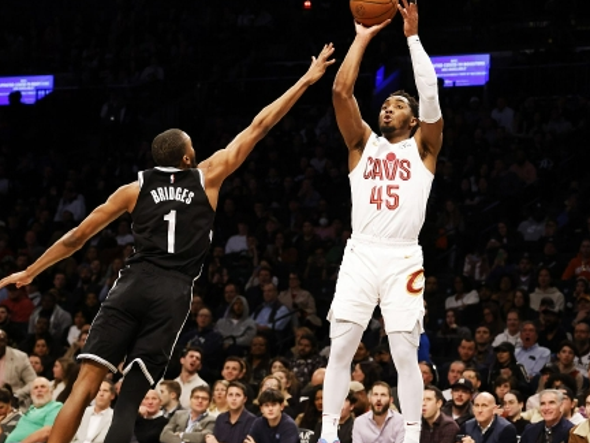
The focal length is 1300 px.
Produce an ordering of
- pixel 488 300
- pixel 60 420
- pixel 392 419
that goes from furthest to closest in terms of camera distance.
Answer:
pixel 488 300 > pixel 392 419 > pixel 60 420

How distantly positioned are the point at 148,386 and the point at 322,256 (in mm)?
10979

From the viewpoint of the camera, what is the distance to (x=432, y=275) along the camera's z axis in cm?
1867

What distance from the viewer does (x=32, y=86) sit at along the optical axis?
89.3 feet

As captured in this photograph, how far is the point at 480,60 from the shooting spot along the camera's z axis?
23.7 m

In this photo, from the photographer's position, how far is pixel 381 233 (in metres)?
8.48

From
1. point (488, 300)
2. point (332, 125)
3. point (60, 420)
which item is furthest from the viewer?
point (332, 125)

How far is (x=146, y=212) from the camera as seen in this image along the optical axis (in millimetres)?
7985

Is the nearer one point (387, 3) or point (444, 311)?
point (387, 3)

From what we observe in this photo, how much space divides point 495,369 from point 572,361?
831mm

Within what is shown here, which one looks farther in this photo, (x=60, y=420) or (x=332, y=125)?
(x=332, y=125)

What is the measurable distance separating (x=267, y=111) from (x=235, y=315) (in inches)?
349

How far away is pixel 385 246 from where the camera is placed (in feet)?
27.8

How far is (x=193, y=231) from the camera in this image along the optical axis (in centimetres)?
794

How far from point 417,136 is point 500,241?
399 inches

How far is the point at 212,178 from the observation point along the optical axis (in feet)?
26.4

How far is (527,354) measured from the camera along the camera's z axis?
1467 centimetres

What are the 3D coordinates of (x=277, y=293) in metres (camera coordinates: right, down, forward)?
(-0.23, 0.98, 17.76)

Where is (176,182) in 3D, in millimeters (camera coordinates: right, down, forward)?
(-724, -239, 8005)

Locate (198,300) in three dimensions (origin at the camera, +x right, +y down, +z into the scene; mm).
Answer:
(-1253, 1022, 16957)

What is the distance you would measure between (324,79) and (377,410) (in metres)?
12.9

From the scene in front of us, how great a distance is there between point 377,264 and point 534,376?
6194mm

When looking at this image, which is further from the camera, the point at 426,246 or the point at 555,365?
the point at 426,246
